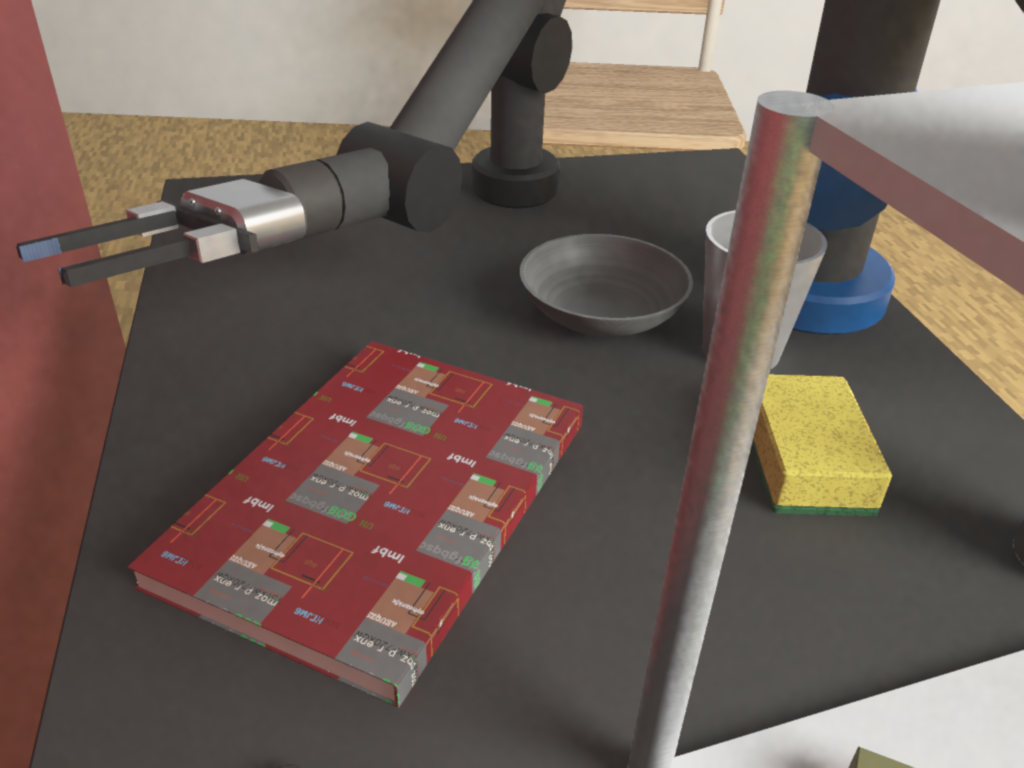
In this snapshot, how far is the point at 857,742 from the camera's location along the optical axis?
426 millimetres

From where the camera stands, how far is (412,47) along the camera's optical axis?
107.74 inches

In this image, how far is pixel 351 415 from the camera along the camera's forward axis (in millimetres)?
598

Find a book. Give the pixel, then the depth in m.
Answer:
(365, 517), 0.523 m

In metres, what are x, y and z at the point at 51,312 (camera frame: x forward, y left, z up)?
(0.786, 0.403, 0.063)

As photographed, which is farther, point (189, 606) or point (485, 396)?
point (485, 396)

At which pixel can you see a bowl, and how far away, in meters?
(605,283), 0.773 meters

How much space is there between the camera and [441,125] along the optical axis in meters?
0.699

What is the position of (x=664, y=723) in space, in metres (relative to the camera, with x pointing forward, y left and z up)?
(0.377, -0.064, -0.142)

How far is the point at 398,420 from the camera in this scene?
1.953 feet

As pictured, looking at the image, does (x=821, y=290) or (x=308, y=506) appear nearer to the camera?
(x=308, y=506)

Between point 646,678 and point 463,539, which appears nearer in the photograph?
point 646,678

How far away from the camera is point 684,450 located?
60.7 centimetres

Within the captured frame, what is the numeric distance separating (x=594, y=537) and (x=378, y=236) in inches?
16.44

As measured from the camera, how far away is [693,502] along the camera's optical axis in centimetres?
30.5

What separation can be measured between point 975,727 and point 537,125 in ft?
2.088

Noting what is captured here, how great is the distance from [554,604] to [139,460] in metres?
0.287

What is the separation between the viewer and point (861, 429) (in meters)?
0.575

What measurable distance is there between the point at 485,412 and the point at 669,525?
143mm
